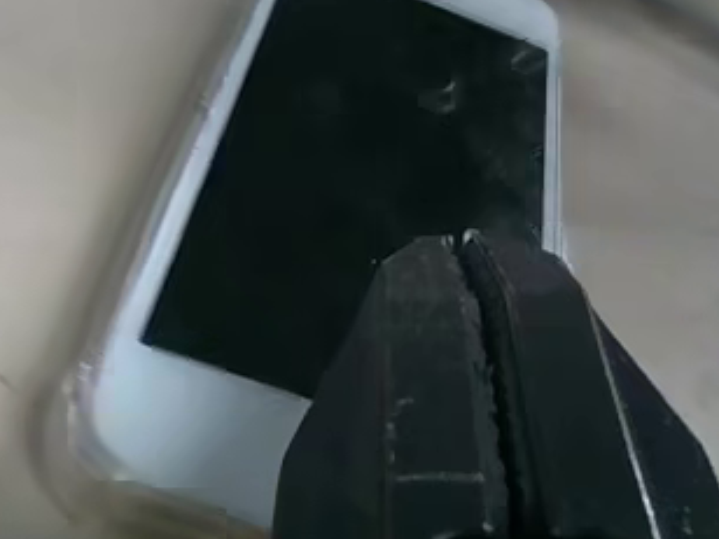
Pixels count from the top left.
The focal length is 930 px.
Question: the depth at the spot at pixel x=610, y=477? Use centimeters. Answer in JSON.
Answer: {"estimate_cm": 6.2}

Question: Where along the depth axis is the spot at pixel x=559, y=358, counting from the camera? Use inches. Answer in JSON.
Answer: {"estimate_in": 2.7}

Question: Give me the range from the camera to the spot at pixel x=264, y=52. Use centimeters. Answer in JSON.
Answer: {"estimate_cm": 14.5}

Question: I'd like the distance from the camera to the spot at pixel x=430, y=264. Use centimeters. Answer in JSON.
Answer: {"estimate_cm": 8.3}

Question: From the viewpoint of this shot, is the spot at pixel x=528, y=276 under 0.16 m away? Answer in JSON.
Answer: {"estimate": true}

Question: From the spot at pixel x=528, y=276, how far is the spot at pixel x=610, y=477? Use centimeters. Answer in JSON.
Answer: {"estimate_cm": 2.1}

